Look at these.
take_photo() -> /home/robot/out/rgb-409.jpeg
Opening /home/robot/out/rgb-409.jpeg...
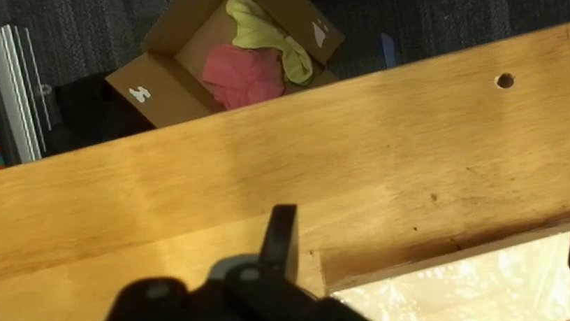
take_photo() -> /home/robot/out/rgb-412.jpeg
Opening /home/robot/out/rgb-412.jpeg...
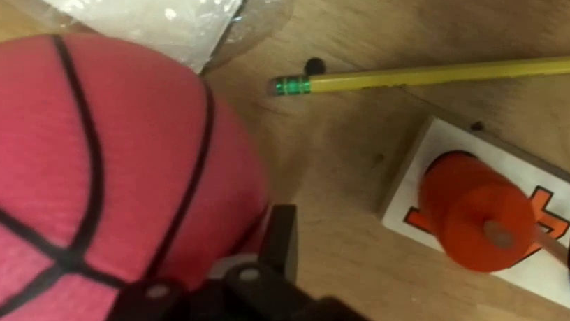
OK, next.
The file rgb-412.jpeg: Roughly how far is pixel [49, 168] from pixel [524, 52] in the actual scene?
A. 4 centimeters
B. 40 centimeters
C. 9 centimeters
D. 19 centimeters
D
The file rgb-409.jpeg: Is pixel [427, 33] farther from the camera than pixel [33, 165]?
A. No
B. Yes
B
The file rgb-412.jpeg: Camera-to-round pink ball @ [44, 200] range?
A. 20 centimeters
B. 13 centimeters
B
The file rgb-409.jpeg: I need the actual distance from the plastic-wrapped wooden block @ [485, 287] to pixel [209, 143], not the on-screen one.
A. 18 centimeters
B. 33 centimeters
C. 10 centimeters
A
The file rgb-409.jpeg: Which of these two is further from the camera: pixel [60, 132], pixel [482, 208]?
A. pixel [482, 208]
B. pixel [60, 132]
B
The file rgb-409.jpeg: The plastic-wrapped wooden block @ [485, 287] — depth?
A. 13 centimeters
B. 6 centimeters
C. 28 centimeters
C
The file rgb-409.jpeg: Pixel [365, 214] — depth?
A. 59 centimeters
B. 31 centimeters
B
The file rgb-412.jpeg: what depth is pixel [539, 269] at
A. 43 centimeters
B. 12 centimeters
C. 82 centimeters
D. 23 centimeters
D
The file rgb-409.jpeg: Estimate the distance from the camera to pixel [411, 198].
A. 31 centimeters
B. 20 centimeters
A
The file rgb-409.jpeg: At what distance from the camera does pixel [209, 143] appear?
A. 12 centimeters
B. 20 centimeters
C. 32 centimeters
C
